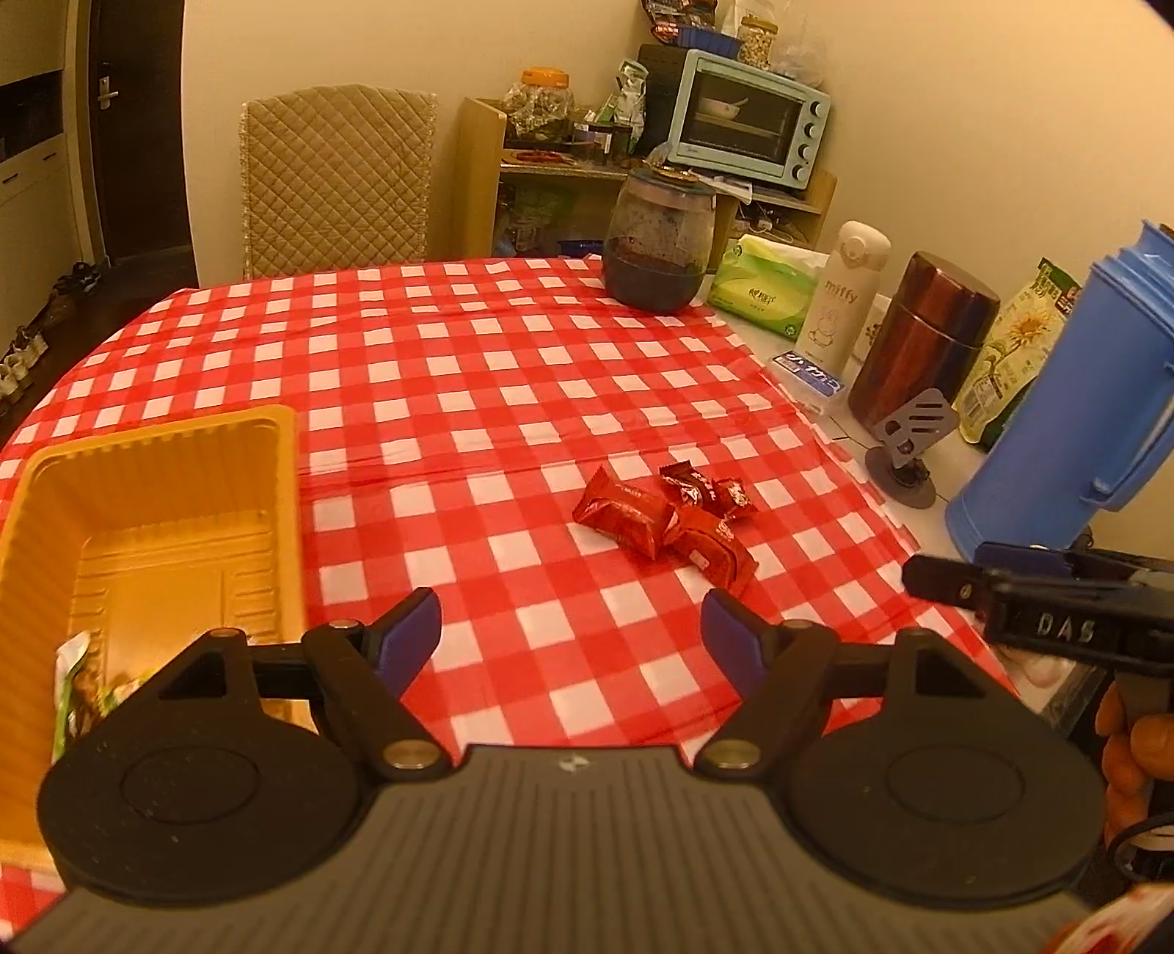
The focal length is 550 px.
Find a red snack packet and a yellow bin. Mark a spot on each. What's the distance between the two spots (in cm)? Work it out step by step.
Red snack packet: at (629, 514), depth ≈ 35.3 cm
Yellow bin: at (148, 538), depth ≈ 29.1 cm
Gap in the image plane ≈ 32.9 cm
Depth gap = 35.3 − 29.1 = 6.2 cm
Total distance = √(gap in the image plane² + depth gap²) = √(32.9² + 6.2²) = 33.5 cm
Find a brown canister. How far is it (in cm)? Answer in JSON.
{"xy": [935, 326], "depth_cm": 44.2}
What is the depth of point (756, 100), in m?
1.096
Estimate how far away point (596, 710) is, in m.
0.275
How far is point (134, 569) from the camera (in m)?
0.271
